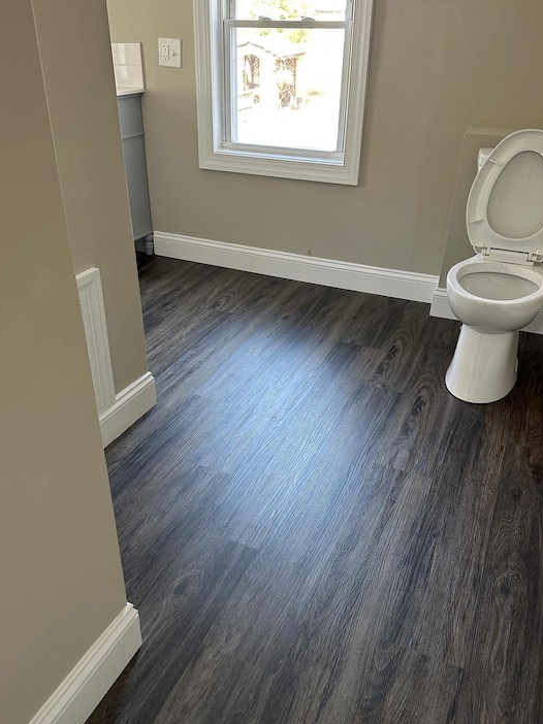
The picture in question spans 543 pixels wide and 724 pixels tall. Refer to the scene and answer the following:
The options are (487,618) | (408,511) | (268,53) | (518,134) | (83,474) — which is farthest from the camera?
(268,53)

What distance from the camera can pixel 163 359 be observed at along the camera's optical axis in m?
2.57

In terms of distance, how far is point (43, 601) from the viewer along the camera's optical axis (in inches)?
42.4

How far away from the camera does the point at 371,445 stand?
82.6 inches

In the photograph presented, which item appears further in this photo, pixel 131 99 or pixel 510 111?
pixel 131 99

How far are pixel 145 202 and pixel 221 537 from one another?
7.80 feet

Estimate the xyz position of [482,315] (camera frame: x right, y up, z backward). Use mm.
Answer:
(757, 169, -2122)

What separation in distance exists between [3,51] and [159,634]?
1282 millimetres

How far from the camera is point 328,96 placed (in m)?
2.91

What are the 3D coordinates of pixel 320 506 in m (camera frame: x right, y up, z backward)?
(0.15, -0.45, -1.83)

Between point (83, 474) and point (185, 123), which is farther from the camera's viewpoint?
point (185, 123)

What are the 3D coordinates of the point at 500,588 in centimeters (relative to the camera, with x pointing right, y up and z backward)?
(61, -61, -159)

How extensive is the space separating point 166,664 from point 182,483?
619 millimetres

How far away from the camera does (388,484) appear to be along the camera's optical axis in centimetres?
193

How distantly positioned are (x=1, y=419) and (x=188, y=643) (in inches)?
32.7

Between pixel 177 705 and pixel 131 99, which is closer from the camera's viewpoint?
pixel 177 705

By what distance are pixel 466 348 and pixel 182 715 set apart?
5.35ft

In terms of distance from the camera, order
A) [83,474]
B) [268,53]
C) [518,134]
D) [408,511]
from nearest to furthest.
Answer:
[83,474] < [408,511] < [518,134] < [268,53]

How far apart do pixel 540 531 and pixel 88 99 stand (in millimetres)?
1812

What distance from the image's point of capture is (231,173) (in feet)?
10.6

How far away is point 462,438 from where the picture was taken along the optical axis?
2.14m

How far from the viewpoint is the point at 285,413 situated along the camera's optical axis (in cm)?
226

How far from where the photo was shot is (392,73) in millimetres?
2682
